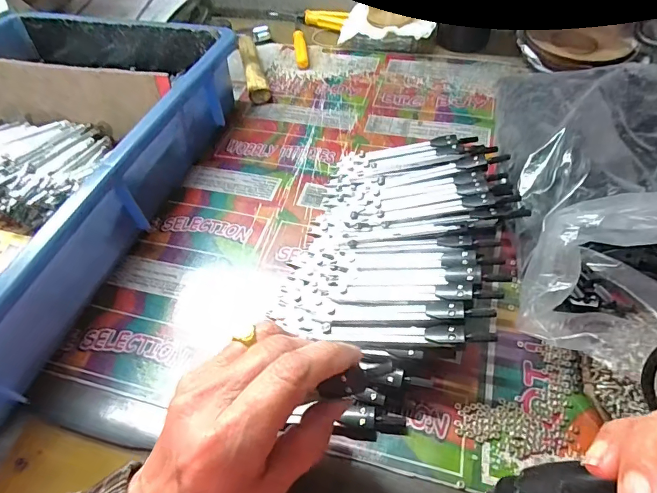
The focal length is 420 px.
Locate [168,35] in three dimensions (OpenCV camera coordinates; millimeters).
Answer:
(-164, -217, 439)

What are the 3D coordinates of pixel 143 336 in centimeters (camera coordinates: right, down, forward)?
(-13.4, 6.5, 31.1)

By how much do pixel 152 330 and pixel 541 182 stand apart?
1.003ft

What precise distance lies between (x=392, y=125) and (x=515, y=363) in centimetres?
26.9

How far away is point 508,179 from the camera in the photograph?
320mm

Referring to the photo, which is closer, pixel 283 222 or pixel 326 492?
pixel 326 492

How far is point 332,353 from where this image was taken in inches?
7.49

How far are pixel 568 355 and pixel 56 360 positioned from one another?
35.0 centimetres

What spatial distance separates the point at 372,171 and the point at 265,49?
0.289m

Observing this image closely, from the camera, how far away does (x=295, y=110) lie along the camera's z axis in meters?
0.470

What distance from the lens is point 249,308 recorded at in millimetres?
312

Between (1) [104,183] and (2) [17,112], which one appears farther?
(2) [17,112]

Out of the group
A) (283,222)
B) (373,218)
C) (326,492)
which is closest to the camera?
(326,492)

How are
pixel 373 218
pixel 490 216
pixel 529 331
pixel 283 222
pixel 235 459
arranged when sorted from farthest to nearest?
pixel 283 222 → pixel 373 218 → pixel 490 216 → pixel 529 331 → pixel 235 459

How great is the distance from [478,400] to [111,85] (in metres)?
0.408

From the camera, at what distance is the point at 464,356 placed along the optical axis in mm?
281

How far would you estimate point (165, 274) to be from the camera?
0.343 metres

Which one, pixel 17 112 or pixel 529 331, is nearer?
pixel 529 331

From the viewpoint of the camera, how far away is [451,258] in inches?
11.06

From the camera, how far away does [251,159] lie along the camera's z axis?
16.56 inches

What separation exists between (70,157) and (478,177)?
354 mm

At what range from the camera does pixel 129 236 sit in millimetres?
353

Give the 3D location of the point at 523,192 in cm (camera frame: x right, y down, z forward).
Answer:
(14.7, -4.0, 31.3)
